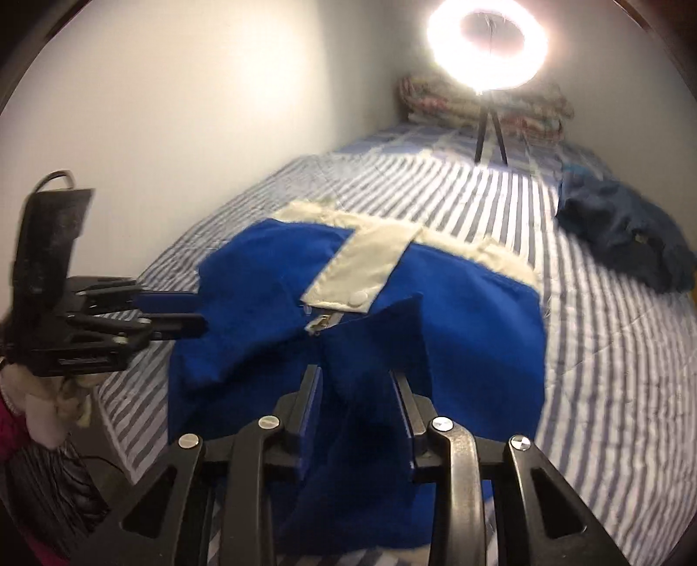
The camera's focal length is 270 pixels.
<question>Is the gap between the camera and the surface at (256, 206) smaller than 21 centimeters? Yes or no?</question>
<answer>No</answer>
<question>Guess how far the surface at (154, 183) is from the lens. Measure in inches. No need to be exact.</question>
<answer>16 inches, roughly.</answer>
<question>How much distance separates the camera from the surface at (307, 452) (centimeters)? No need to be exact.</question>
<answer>7 centimeters from the camera.</answer>
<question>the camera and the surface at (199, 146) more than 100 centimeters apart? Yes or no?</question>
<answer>No</answer>
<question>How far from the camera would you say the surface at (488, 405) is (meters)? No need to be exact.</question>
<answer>It's 0.14 meters away.</answer>
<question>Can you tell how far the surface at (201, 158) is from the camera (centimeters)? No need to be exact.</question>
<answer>About 47 centimeters.</answer>
